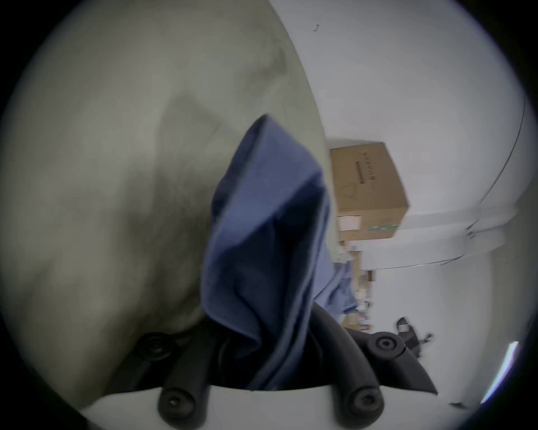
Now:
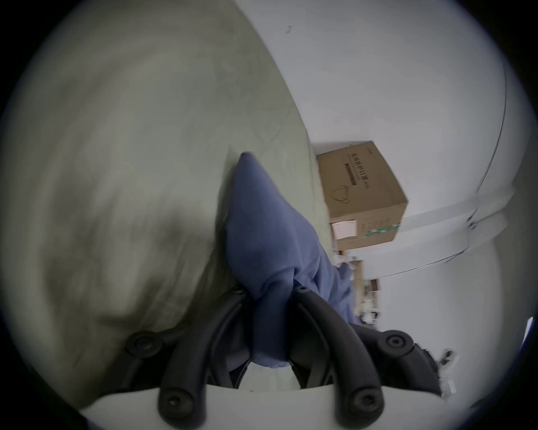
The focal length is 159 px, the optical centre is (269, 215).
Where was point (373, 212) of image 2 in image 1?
[376, 211]
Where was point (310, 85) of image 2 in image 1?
[331, 83]
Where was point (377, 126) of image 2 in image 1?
[390, 129]
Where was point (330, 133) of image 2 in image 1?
[345, 130]
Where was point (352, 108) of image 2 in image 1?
[369, 110]
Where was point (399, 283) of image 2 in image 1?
[394, 278]
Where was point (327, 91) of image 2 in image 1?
[346, 91]
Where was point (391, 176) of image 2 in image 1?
[397, 180]
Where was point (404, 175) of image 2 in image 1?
[410, 177]
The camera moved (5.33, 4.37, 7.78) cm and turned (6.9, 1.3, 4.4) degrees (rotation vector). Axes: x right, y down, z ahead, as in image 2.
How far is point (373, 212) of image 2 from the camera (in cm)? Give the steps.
Match in image 1: (376, 211)
Lens distortion: too large to triangulate
Depth ≈ 75.9 cm
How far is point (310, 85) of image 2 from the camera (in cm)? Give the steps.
Match in image 1: (331, 83)
Lens distortion: too large to triangulate
Depth ≈ 72.9 cm
